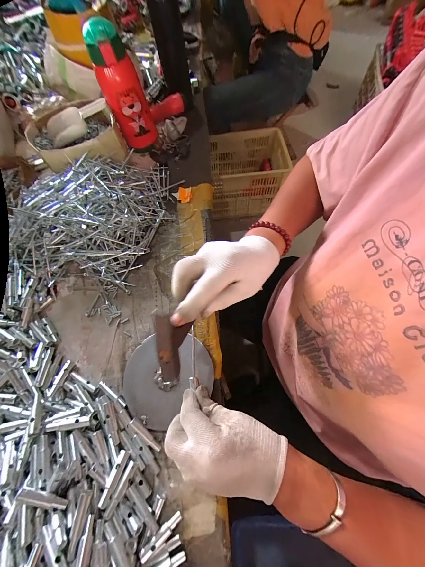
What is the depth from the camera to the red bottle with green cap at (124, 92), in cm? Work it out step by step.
Edge pixels: (93, 16), (145, 150)
True size across the view ~ 29.5 cm
Size in the image = sqrt((145 - 93)**2 + (150 - 16)**2) = 144 px
Focal length ~ 220 px
Depth = focal length * true size / size in the image = 220 * 29.5 / 144 = 45.1 cm
